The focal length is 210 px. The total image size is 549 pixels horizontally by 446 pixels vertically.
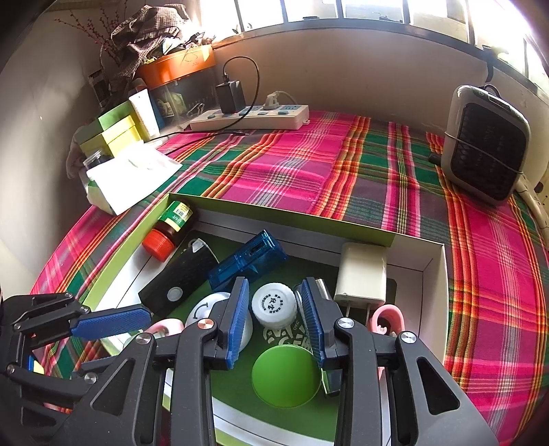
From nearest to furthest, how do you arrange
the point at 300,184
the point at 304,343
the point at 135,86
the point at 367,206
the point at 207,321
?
1. the point at 207,321
2. the point at 304,343
3. the point at 367,206
4. the point at 300,184
5. the point at 135,86

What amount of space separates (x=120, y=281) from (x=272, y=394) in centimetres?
16.0

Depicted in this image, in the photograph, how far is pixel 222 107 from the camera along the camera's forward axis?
37.4cm

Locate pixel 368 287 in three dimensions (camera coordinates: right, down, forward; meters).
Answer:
(0.057, 0.034, 0.115)

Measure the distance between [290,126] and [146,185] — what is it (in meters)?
0.248

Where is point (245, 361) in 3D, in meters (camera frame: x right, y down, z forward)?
(-0.017, 0.083, 0.115)

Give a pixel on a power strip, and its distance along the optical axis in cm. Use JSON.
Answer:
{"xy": [250, 118], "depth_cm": 34.7}

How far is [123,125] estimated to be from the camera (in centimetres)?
40.4

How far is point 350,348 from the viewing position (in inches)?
2.49

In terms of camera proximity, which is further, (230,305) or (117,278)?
(117,278)

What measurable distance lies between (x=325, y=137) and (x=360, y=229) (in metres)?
0.219

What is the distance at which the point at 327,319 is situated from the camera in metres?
0.081

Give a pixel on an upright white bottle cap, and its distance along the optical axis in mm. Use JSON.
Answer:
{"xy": [274, 305], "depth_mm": 120}

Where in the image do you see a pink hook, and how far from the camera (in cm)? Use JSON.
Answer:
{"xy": [384, 319], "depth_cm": 10.9}

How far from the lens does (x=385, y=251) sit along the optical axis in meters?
0.128

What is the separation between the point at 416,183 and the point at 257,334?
0.229m

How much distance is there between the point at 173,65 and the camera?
0.372 metres

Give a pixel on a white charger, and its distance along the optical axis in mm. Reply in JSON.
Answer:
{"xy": [362, 274], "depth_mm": 121}

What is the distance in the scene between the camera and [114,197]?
0.741ft

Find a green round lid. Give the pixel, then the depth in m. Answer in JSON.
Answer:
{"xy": [286, 375], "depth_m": 0.081}

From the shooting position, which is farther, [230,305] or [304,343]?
[304,343]

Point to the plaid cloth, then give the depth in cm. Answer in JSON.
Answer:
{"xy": [308, 164], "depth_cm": 24.6}

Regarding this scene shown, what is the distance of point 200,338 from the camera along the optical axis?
0.228ft
